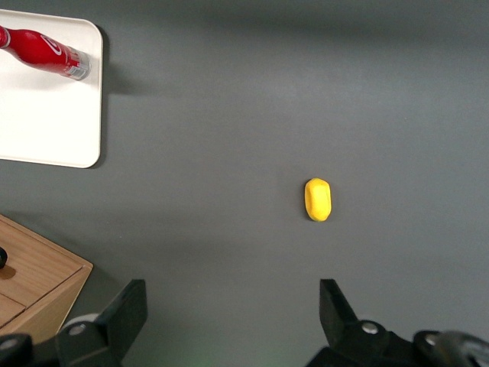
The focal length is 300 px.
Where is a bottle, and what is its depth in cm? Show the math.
Position in the image: (36, 50)
Opposite edges: (37, 68), (49, 37)
Apparent span = sqrt((49 - 37)^2 + (68 - 37)^2) = 33 px
Physical span: about 4.9 cm
Distance = focal length * physical span / apparent span = 300 * 4.9 / 33 = 44.5 cm
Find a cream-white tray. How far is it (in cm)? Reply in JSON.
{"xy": [50, 111], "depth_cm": 54.8}
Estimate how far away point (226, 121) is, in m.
0.55
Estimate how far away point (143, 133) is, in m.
0.56
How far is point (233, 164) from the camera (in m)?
0.57
